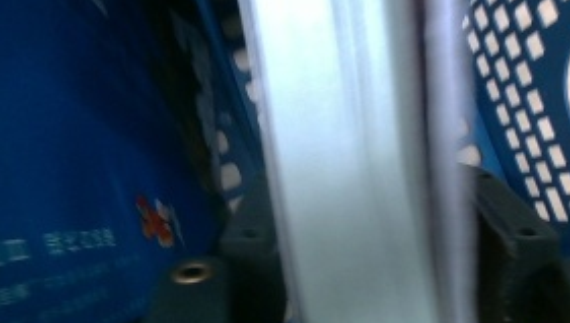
I'd like the distance from the camera to the spot at column 98, row 72.
~144 mm

I'd like the distance from the camera to the spot at column 157, row 78.
~212 mm

I'd like the distance from the camera to the spot at column 211, row 49.
~296 mm

I'd like the distance from the camera to the spot at column 128, row 74.
~172 mm

I'd like the distance from the camera to the spot at column 473, row 13.
~276 mm

I'd like the distance from the camera to the spot at column 317, row 216.
~63 mm

distance camera the spot at column 173, row 147
~209 mm

